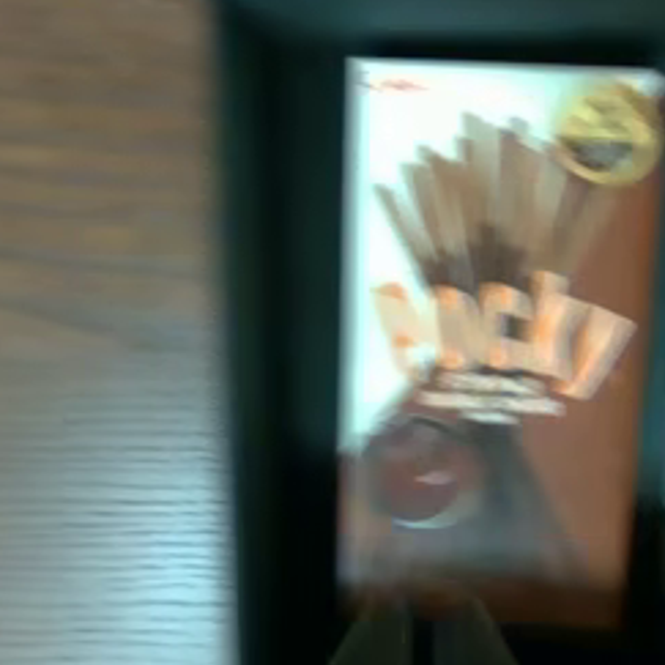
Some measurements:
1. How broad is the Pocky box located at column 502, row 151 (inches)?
around 3 in
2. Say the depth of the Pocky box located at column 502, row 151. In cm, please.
around 22 cm
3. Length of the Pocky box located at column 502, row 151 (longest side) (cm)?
around 14 cm
